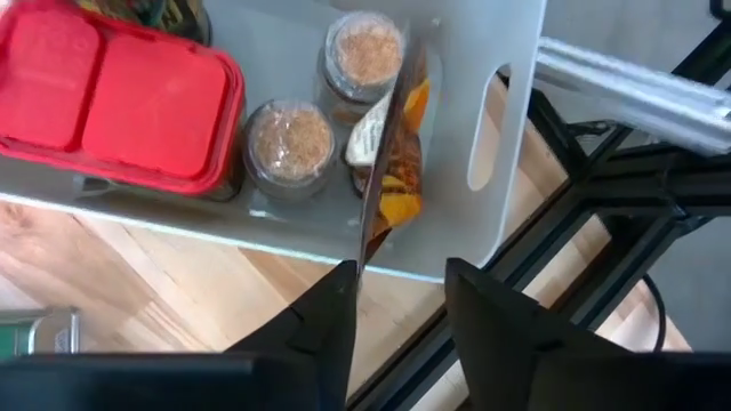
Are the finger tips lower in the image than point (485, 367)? no
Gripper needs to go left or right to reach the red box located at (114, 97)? left
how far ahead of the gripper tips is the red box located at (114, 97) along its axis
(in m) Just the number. 0.014
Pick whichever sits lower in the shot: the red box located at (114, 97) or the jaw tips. the jaw tips
